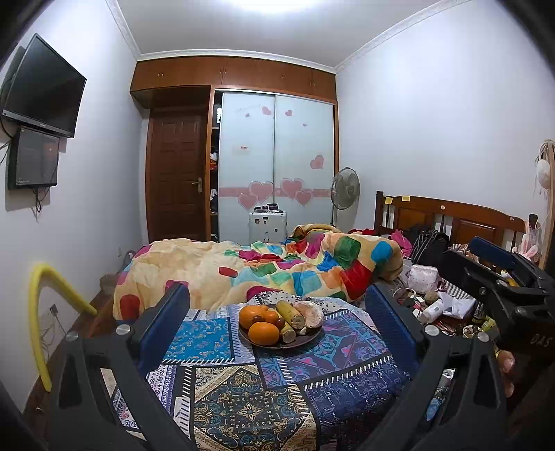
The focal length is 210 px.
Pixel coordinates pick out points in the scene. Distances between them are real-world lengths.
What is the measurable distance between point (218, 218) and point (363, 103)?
79.79 inches

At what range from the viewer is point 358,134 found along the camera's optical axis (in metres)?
2.08

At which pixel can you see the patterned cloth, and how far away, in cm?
[243,398], 25.7 cm

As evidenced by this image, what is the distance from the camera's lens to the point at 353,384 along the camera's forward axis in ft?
0.89

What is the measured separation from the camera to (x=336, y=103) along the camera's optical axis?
2382 mm

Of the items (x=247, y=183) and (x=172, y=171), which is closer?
(x=247, y=183)

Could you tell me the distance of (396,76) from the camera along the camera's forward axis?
1360 mm

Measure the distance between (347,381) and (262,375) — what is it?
0.15m

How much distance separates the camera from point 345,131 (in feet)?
7.57

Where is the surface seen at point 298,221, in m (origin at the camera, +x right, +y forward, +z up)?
(0.237, 2.494, 0.028)

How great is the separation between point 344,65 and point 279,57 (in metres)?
0.83

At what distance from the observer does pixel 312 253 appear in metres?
1.17

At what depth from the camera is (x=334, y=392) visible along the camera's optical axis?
263 millimetres

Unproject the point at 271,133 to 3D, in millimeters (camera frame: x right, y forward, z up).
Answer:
(-77, 2272, 1026)

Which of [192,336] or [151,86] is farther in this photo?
[151,86]

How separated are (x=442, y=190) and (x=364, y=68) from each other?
1.59 m

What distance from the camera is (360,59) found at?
69.20 inches
